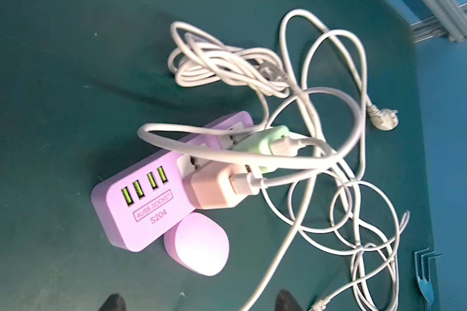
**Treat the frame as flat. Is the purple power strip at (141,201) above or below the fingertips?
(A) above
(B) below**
(A) above

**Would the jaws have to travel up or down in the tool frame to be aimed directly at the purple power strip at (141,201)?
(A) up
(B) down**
(B) down

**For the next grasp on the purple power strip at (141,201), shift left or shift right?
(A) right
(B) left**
(B) left

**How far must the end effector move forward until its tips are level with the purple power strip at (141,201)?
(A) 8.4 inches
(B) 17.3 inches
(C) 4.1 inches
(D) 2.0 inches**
(C) 4.1 inches

